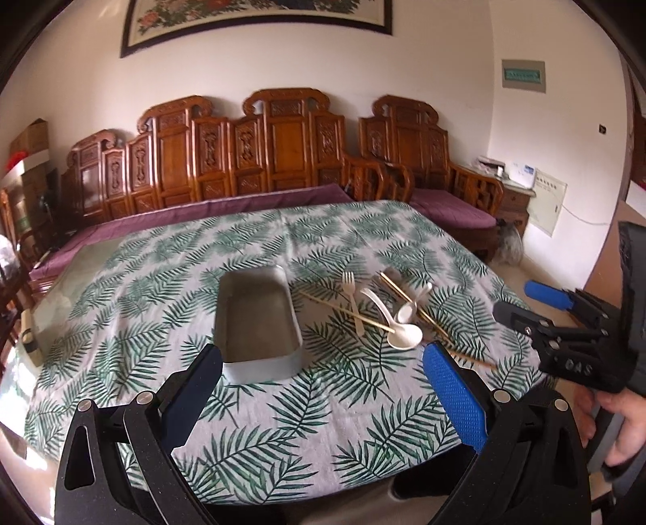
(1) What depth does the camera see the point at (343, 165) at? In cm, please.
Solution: 142.0 centimetres.
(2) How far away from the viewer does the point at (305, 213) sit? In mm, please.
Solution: Close to 815 millimetres.
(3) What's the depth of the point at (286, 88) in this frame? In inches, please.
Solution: Its depth is about 46.0 inches.
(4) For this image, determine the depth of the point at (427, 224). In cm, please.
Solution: 78.1 centimetres, roughly.
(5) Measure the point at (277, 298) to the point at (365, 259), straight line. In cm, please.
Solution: 23.8 centimetres
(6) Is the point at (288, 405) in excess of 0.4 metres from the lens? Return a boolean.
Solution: false
